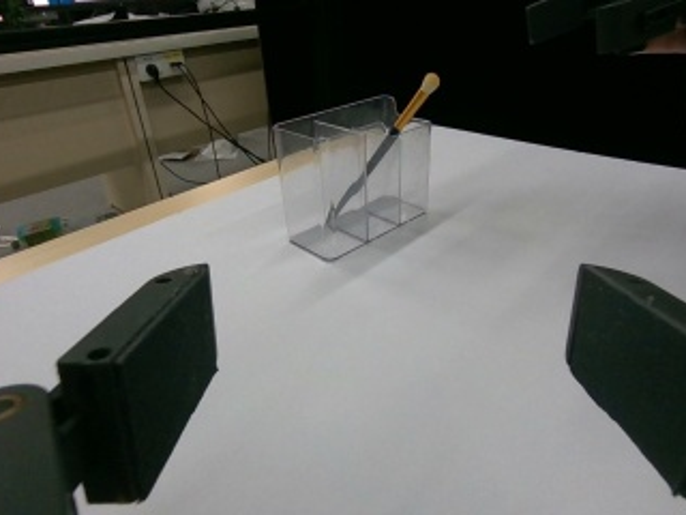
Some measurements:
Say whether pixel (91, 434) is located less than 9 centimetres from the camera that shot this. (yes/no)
yes

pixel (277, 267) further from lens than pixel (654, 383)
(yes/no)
yes

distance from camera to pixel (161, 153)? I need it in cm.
153.5

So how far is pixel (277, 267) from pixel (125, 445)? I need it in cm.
30.9

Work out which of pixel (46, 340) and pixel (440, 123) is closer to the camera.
pixel (46, 340)

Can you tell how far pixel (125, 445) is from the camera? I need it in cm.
6.6

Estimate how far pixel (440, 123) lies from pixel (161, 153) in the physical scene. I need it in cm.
95.2

